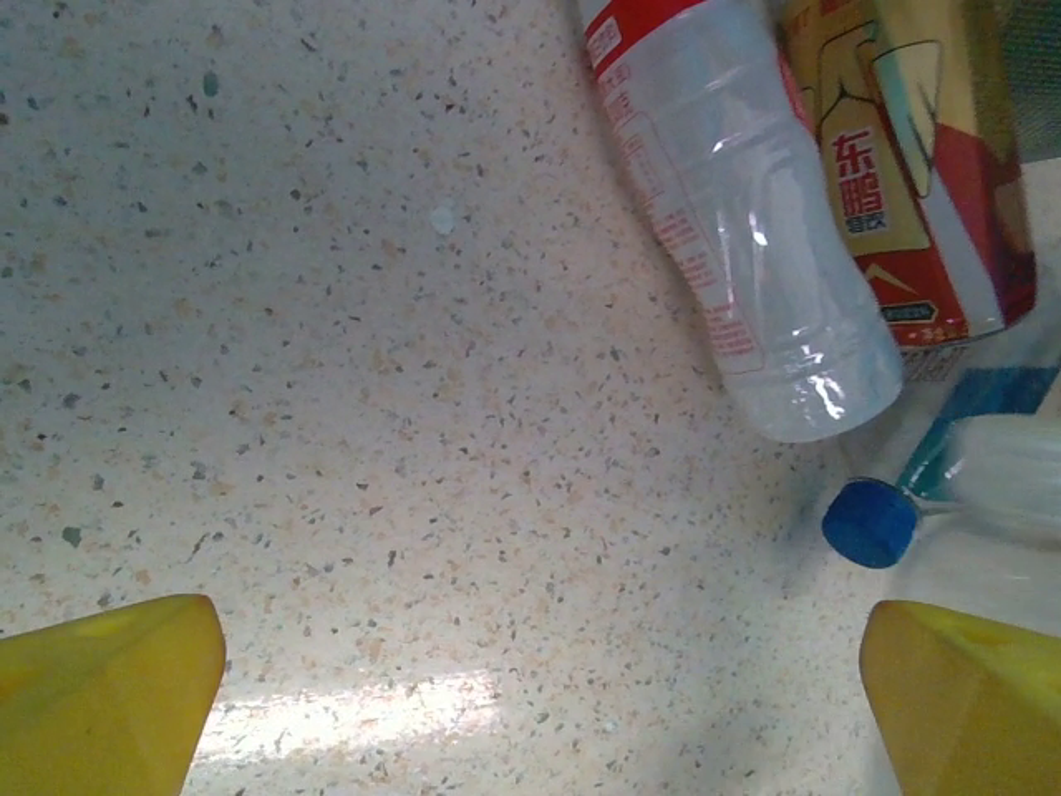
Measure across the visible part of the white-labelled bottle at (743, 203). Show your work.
True span ≈ 4.9 cm
Edges: (659, 237), (821, 173)
Apparent span = √((821 − 659)² + (237 − 173)²) = 174 px
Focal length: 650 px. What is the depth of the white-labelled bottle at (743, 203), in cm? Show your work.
Distance = focal length × true span ÷ apparent span = 650 × 4.9 ÷ 174 = 18.3 cm
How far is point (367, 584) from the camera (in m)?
0.17
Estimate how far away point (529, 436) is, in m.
0.20
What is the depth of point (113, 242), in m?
0.14
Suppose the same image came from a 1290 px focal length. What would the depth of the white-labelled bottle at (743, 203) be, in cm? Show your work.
Distance = focal length × true span ÷ apparent span = 1290 × 4.9 ÷ 174 = 36.3 cm
